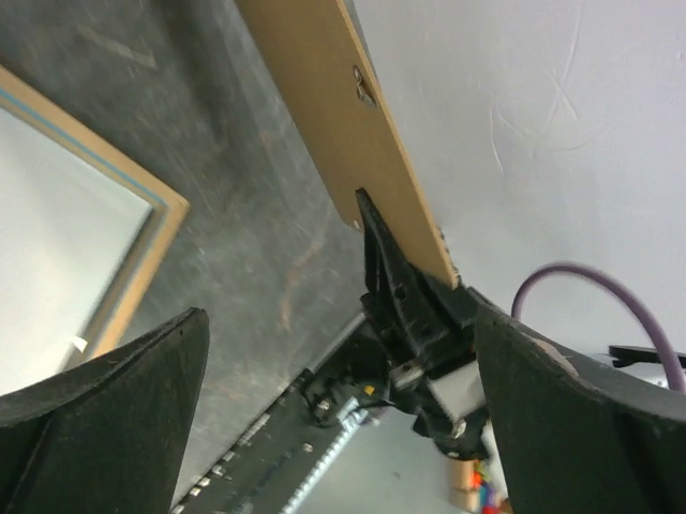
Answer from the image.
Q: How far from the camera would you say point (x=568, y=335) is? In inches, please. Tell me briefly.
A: In this image, the depth of point (x=568, y=335) is roughly 31.4 inches.
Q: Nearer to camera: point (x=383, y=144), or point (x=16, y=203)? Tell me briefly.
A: Of point (x=383, y=144) and point (x=16, y=203), the lower depth value goes to point (x=383, y=144).
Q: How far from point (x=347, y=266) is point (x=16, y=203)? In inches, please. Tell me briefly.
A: The 3D distance between point (x=16, y=203) and point (x=347, y=266) comes to 15.3 inches.
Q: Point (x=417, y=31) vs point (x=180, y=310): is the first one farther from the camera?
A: Yes
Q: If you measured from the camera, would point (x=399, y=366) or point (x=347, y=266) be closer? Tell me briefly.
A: Depth-wise, of point (x=399, y=366) and point (x=347, y=266), the nearer is point (x=399, y=366).
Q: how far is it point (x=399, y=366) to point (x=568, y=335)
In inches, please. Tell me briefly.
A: From point (x=399, y=366) to point (x=568, y=335) it is 24.7 inches.
